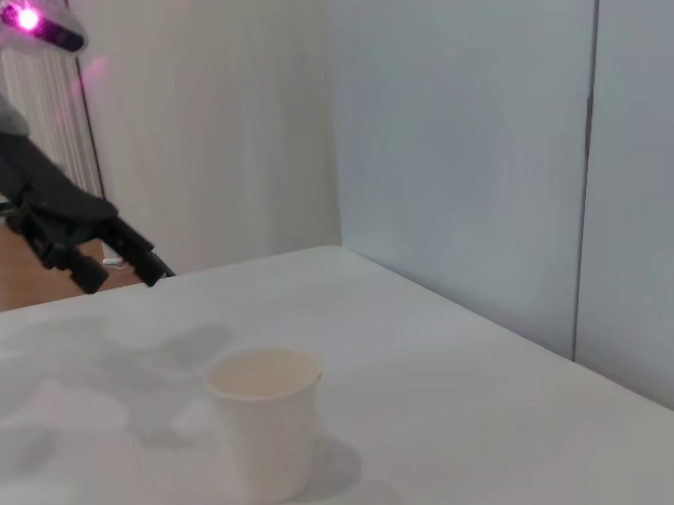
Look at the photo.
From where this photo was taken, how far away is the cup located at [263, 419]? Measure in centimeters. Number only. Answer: 38.5
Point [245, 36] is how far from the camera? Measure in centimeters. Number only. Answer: 128.4
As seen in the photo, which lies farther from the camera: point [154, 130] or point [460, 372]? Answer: point [154, 130]
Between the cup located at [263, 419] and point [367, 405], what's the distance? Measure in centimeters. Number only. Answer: 16.1
